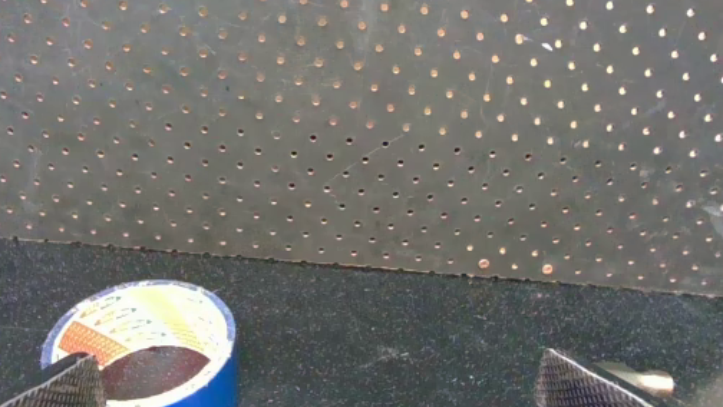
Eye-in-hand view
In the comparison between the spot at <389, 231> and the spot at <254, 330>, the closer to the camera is the spot at <254, 330>.
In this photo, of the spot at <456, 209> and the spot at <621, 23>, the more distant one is the spot at <456, 209>.
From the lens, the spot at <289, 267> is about 37.0 centimetres away.
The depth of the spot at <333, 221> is 36.6 centimetres.
